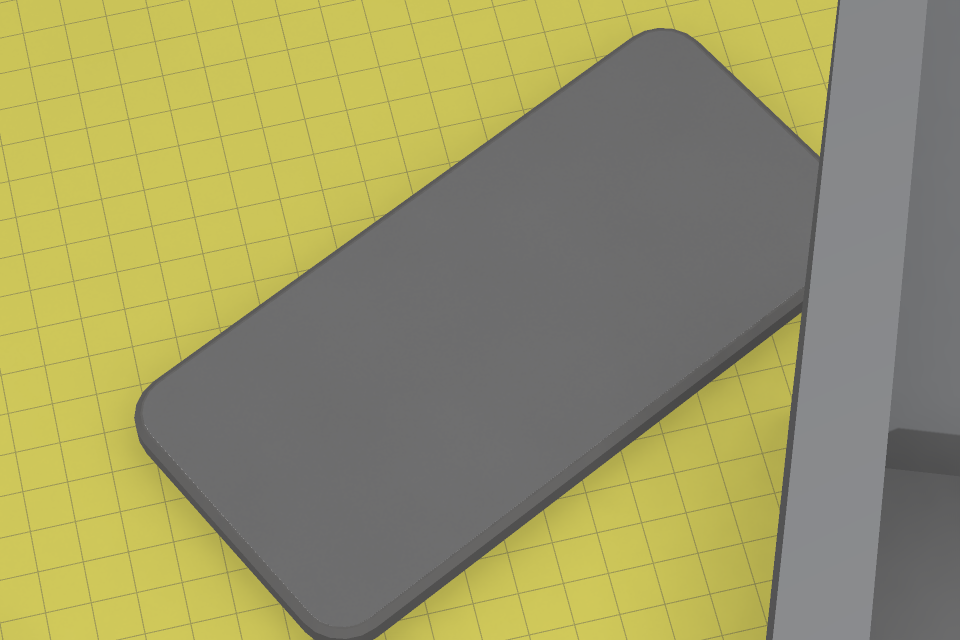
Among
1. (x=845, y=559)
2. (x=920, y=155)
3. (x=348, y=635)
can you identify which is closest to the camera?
(x=845, y=559)

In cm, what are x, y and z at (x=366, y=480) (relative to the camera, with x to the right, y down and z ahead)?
(-2.4, 3.4, 72.5)

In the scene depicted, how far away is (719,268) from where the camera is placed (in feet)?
2.454

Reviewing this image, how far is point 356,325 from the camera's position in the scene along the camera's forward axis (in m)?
0.743

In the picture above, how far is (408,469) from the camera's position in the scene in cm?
72.6

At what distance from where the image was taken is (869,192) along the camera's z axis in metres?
0.509

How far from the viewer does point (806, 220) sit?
2.471 feet

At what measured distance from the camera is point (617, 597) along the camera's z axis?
0.719 m

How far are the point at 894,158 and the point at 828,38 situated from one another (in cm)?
27.8

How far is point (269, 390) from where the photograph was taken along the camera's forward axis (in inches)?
28.97

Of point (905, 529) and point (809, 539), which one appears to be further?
point (905, 529)

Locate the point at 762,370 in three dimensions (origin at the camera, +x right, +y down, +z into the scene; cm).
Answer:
(6.2, 1.1, 74.4)

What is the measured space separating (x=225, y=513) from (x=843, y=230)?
0.811ft

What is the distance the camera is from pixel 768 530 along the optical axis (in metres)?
0.725

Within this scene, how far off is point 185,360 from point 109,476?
30 mm

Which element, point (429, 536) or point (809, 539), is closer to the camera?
point (809, 539)

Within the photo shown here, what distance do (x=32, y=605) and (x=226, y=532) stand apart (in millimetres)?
44
